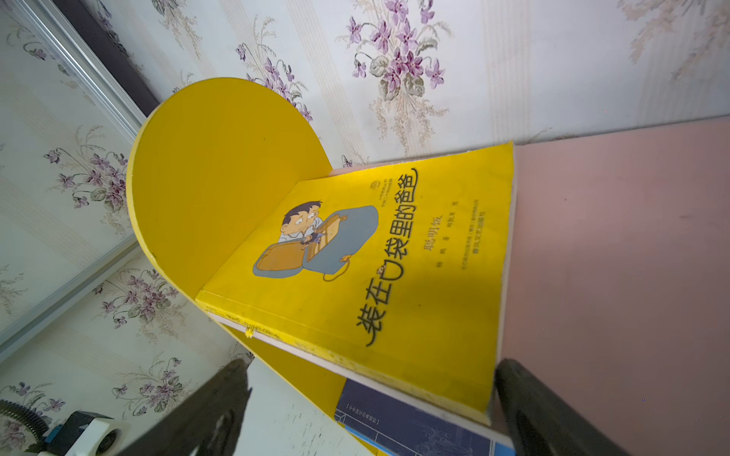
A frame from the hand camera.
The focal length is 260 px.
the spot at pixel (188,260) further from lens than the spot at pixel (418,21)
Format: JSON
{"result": false}

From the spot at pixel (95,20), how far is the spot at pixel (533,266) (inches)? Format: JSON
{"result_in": 31.2}

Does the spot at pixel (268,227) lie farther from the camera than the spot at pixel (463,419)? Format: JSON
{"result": true}

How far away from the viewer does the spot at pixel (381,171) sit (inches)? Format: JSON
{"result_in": 8.6}

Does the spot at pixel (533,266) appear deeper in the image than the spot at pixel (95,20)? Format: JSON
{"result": false}

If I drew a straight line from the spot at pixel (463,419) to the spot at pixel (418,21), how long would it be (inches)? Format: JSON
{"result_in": 12.5}

